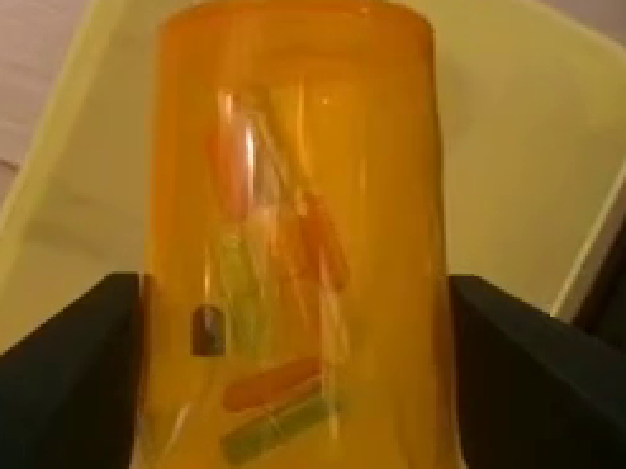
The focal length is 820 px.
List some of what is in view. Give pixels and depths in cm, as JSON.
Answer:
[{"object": "yellow bin", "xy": [568, 112], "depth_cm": 25.7}, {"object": "orange pill bottle", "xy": [297, 216], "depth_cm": 9.1}]

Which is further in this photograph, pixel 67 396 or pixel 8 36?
pixel 8 36

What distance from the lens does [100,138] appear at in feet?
0.74

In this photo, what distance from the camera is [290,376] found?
88mm

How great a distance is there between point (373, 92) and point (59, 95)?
0.488 feet

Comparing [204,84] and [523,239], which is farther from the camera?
[523,239]

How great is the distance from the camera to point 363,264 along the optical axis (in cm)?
9.2

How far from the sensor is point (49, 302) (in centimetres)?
23.3

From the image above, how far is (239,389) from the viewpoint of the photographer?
0.09m

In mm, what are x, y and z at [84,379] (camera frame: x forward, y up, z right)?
(73, -13, -21)

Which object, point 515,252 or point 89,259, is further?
point 515,252

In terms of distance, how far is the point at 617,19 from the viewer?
0.25 m

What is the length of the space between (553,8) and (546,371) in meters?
0.19

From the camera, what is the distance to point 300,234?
90 mm

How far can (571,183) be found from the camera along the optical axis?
0.26m

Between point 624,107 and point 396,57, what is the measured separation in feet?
0.60

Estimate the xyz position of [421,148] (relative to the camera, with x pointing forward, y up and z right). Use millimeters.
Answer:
(98, 10, 13)
